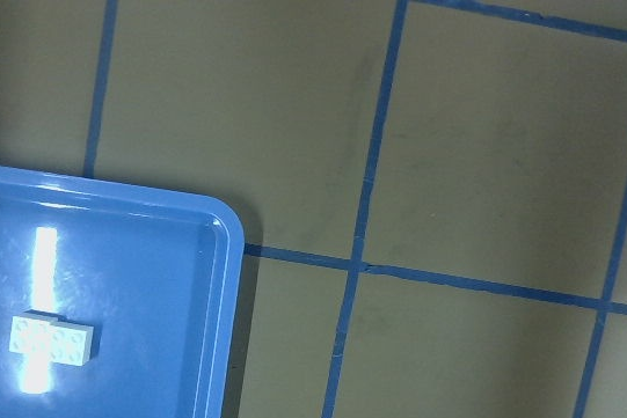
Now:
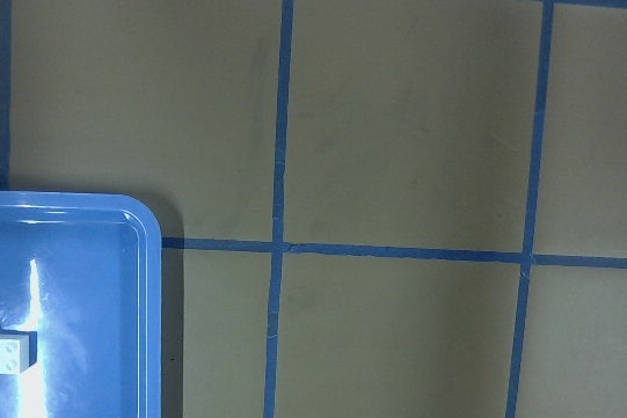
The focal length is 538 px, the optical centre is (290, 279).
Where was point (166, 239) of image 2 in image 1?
[246, 245]
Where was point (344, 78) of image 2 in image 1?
[444, 103]
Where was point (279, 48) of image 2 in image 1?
[383, 65]
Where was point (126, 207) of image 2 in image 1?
[213, 210]
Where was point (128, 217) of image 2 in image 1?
[213, 220]
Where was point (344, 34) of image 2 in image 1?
[450, 58]
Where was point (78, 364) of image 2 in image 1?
[139, 361]
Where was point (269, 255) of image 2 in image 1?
[345, 273]
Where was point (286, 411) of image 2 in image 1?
out of view
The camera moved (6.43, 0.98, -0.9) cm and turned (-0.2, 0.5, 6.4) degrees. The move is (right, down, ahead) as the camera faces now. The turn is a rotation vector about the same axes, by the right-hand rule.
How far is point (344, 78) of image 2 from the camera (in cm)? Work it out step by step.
In image 1: (444, 103)
Lens distortion: small
With the camera's turn undone = (444, 103) rotated by (0.2, -0.5, -6.4) degrees = (418, 86)
Parallax in x = 418 − 344 = 74 px
Pixels from centre = 418 − 290 = 128 px
Depth = (focal length × move right − pixels from centre × move ahead) ÷ parallax = (538 × 6.43 − 128 × (-0.9)) ÷ 74 = (3459.34 − (-115.2)) ÷ 74 = 3574.54 ÷ 74 = 48.3 cm
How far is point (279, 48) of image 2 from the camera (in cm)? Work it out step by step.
In image 1: (383, 65)
Lens distortion: small
With the camera's turn undone = (383, 65) rotated by (0.2, -0.5, -6.4) degrees = (354, 54)
Parallax in x = 354 − 279 = 75 px
Pixels from centre = 354 − 290 = 64 px
Depth = (focal length × move right − pixels from centre × move ahead) ÷ parallax = (538 × 6.43 − 64 × (-0.9)) ÷ 75 = (3459.34 − (-57.6)) ÷ 75 = 3516.94 ÷ 75 = 46.9 cm
